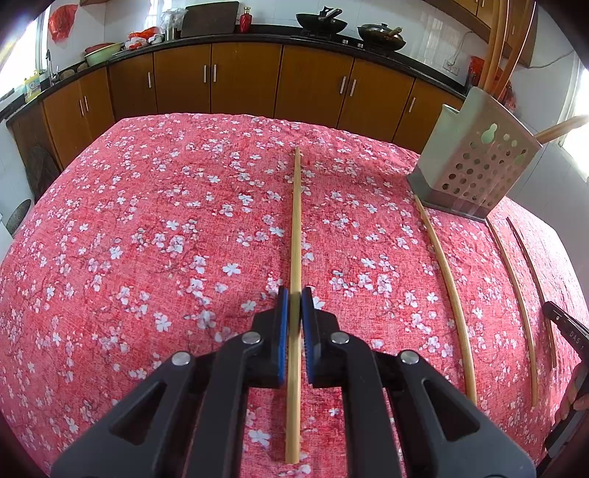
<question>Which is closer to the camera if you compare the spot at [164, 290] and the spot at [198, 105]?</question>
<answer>the spot at [164, 290]</answer>
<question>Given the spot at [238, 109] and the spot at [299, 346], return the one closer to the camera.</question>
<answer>the spot at [299, 346]</answer>
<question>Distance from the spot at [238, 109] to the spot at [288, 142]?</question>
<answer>about 1150 millimeters</answer>
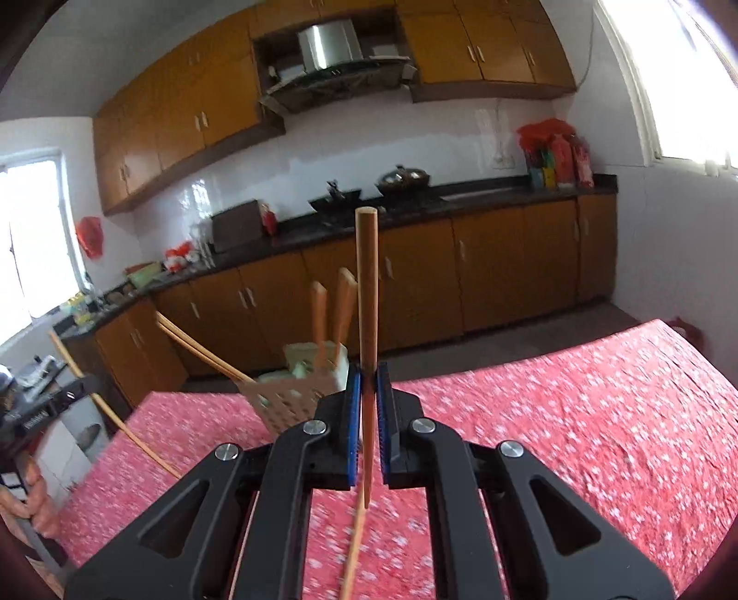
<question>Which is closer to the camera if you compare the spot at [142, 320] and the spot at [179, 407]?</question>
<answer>the spot at [179, 407]</answer>
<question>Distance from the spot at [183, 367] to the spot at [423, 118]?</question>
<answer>about 2460 millimeters</answer>
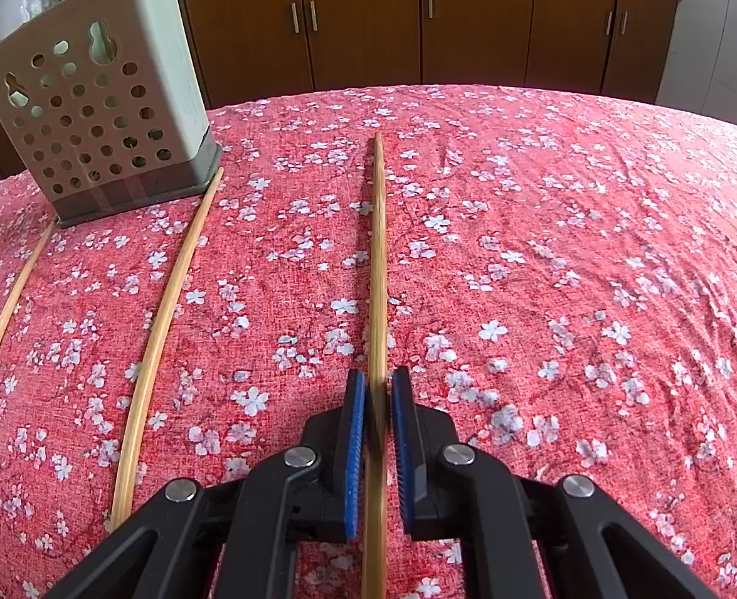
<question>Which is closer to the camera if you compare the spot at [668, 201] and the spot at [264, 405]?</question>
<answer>the spot at [264, 405]</answer>
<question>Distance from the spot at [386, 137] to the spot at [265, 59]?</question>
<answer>about 1159 millimeters</answer>
